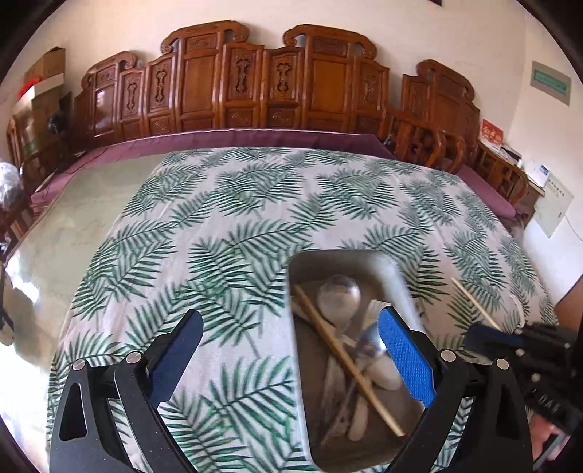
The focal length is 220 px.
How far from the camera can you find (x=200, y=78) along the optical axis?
34.86 inches

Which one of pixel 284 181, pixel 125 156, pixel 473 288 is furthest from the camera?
pixel 125 156

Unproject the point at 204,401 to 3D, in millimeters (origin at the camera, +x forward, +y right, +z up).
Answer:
(161, -80, -143)

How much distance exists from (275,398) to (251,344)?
0.202 feet

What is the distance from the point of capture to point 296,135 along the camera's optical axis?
38.43 inches

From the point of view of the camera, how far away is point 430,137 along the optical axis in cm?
69.4

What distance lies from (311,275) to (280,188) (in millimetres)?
224

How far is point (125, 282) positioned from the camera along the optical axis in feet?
0.783

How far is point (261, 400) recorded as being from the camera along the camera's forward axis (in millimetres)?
170

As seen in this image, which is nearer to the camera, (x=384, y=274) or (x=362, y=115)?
(x=384, y=274)

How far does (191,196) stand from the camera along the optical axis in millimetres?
379

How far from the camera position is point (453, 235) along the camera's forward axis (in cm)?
36.9

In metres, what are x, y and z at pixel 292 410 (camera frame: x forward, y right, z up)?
(0.165, 0.001, -0.149)

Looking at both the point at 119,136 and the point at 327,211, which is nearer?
the point at 327,211

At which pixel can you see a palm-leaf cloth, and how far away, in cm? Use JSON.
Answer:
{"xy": [219, 226], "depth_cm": 32.9}

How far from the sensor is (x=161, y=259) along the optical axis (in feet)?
0.887

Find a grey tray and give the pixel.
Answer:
(302,382)

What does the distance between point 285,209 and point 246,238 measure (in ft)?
0.306

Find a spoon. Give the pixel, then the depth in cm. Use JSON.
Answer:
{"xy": [339, 295], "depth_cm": 22.2}

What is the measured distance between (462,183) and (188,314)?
84.3 cm
